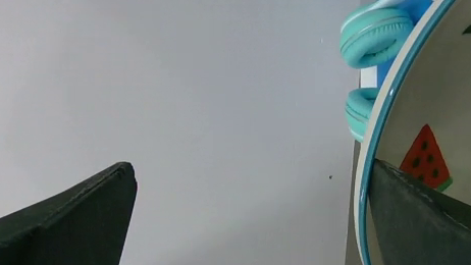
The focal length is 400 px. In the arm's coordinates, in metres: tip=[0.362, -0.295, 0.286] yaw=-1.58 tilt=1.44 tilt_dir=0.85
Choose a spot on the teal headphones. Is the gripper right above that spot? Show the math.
Teal headphones: pixel (376, 29)
Spot straight below the gripper: (410, 161)
Error right in the picture ≈ -0.274 m
Error up in the picture ≈ 0.066 m
Picture right, in the arm's axes = (cos(yaw), sin(yaw)) = (cos(-1.58), sin(-1.58)) = (-0.009, -1.000)
Picture up, in the arm's axes = (-sin(yaw), cos(yaw)) = (1.000, -0.009)
Move = error right × picture right + error up × picture up = -0.274 × (-0.009, -1.000) + 0.066 × (1.000, -0.009) = (0.068, 0.273) m
Goal = tip + move = (0.362, -0.295) + (0.068, 0.273) = (0.430, -0.022) m
Distance to move = √(0.068² + 0.273²) = 0.281 m
Lined up (within 0.02 m)? 0.281 ≥ 0.02, so no
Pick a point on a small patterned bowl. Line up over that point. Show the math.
Small patterned bowl: pixel (469, 117)
Spot straight below the gripper: (410, 161)
Error right in the picture ≈ -0.005 m (measured parallel to the ground, though from here the point appears right of the landing spot)
Error up in the picture ≈ 0.016 m
Picture right, in the arm's axes = (cos(yaw), sin(yaw)) = (cos(-1.58), sin(-1.58)) = (-0.009, -1.000)
Picture up, in the arm's axes = (-sin(yaw), cos(yaw)) = (1.000, -0.009)
Move = error right × picture right + error up × picture up = -0.005 × (-0.009, -1.000) + 0.016 × (1.000, -0.009) = (0.016, 0.005) m
Goal = tip + move = (0.362, -0.295) + (0.016, 0.005) = (0.378, -0.290) m
Distance to move = √(0.016² + 0.005²) = 0.017 m
Lined up before moving (within 0.02 m)? 0.017 < 0.02, so yes
